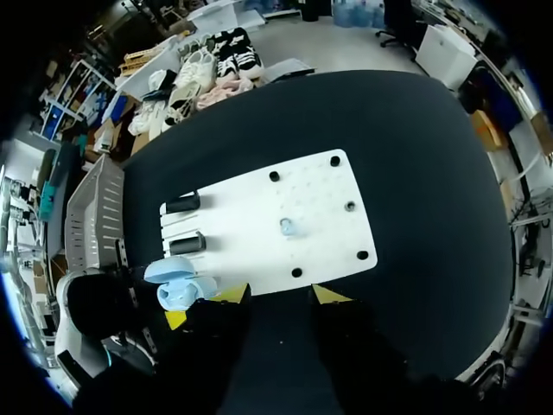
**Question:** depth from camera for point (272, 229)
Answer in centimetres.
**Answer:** 22.3

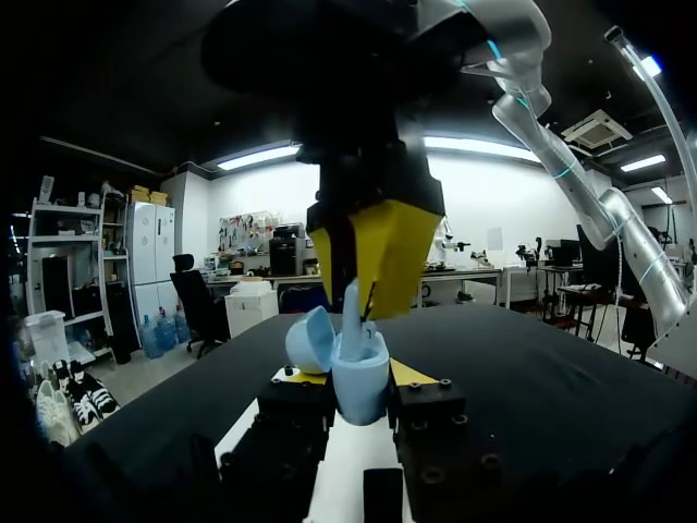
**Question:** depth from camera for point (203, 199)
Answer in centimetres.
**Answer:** 310.2

